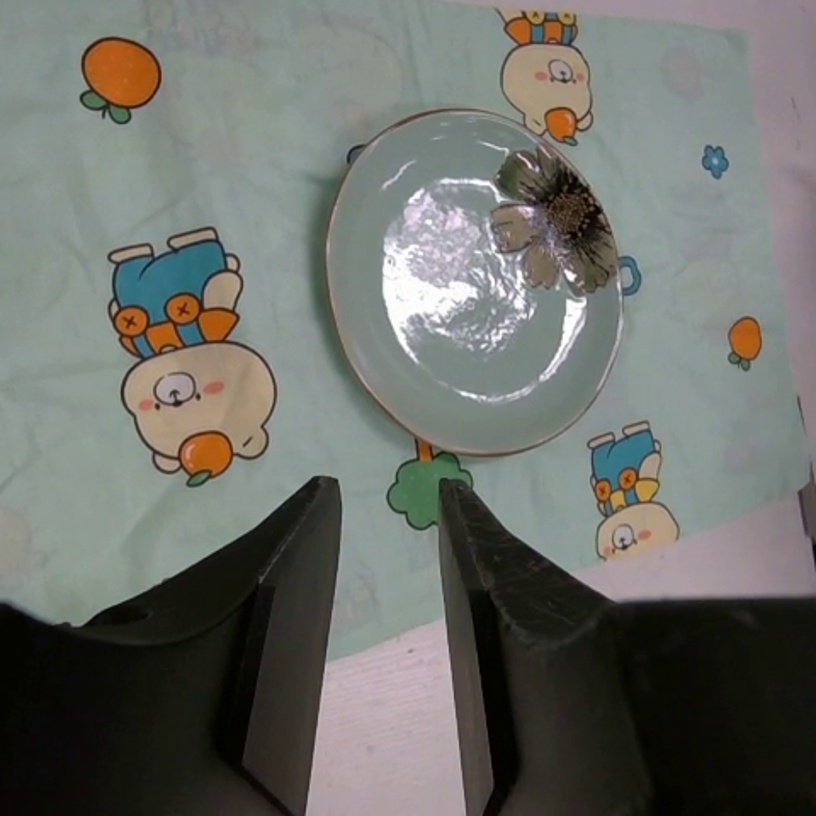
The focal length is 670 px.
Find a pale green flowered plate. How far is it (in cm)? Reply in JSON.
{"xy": [466, 289], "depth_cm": 39.0}
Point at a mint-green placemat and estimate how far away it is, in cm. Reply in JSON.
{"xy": [33, 204], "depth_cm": 29.8}
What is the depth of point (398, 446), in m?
0.37
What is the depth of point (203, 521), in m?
0.33
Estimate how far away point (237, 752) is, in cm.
7.1
